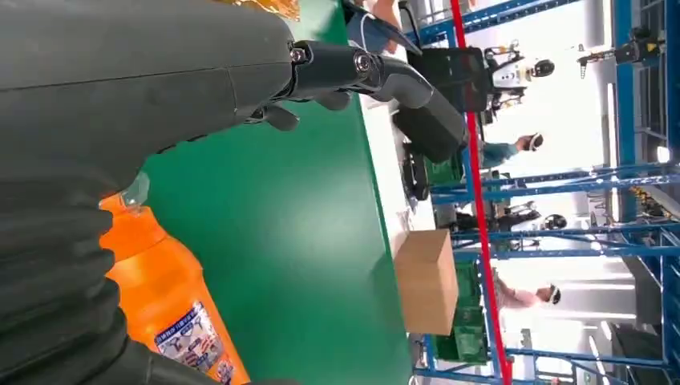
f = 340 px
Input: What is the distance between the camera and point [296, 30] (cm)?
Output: 59.2 cm
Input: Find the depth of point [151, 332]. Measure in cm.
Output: 24.5 cm
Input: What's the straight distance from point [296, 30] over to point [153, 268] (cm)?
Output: 48.2 cm
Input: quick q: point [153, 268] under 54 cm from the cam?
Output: yep
